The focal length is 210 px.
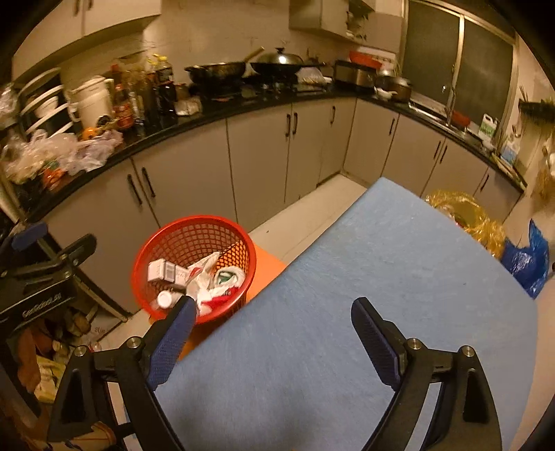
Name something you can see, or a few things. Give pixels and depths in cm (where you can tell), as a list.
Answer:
- blue bag [527,257]
- blue tablecloth [347,295]: 28.8 cm
- yellow bag [461,215]

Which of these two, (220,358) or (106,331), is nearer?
(220,358)

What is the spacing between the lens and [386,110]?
116.9cm

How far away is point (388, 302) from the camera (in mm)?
278

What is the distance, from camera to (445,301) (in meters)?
0.27

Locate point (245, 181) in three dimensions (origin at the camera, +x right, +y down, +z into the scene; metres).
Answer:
(-0.138, -0.288, 1.032)

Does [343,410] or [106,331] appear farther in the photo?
[106,331]

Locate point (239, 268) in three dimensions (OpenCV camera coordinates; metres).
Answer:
(-0.057, 0.051, 0.361)

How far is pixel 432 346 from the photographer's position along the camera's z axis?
22.5cm

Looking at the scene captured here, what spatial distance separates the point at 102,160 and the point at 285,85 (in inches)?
42.88

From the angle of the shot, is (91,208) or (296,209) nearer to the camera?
(91,208)

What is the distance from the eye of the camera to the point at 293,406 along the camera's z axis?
18.9cm

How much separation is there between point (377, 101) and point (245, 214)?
1.27 meters

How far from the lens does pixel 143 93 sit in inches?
19.48

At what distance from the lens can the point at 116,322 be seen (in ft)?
2.83

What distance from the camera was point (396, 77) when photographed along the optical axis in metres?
1.15

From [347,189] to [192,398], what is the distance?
1774 mm

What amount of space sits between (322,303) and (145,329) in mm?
1036
